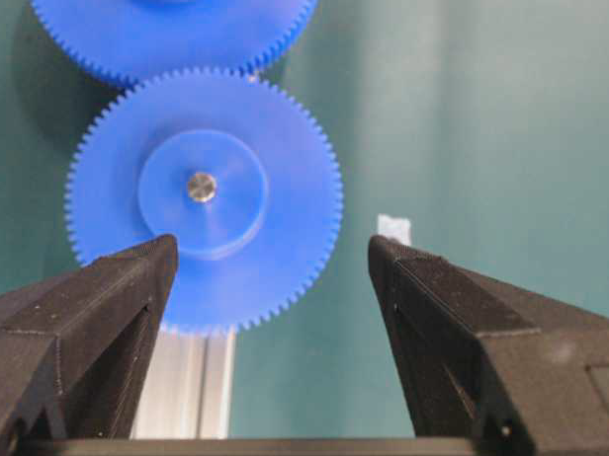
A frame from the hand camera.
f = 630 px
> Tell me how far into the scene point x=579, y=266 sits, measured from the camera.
about 13.6 inches
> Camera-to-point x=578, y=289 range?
about 13.4 inches
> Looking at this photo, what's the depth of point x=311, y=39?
about 14.8 inches
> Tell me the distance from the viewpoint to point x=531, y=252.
about 13.6 inches
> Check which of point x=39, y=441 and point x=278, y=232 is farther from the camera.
point x=278, y=232
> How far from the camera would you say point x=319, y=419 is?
about 12.5 inches
